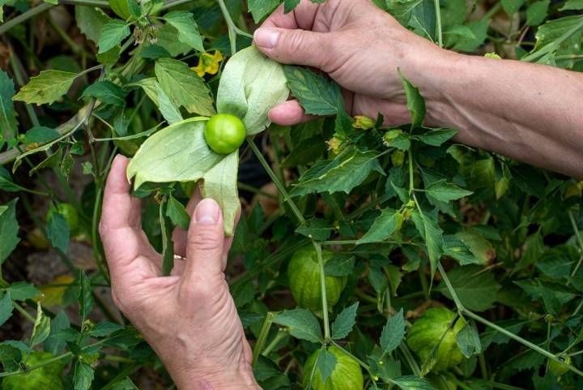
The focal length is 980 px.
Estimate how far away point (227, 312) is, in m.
0.659
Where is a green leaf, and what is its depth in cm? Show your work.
Pixel: (338, 173)
Opposite edges: (291, 190), (377, 159)
Size in pixels = √((377 − 291)² + (190 − 159)²) = 91 px
Real size ≈ 5.9 cm
Distance from the camera = focal length × real size ÷ size in pixels = 980 × 5.9 ÷ 91 = 63.5 cm
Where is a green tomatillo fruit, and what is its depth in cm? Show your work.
Pixel: (312, 279)
Opposite edges: (297, 250), (329, 308)
Size in pixels = √((329 − 297)² + (308 − 250)²) = 66 px
Real size ≈ 4.8 cm
Distance from the camera = focal length × real size ÷ size in pixels = 980 × 4.8 ÷ 66 = 71.3 cm
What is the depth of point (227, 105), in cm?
67.5
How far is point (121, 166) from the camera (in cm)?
66.6
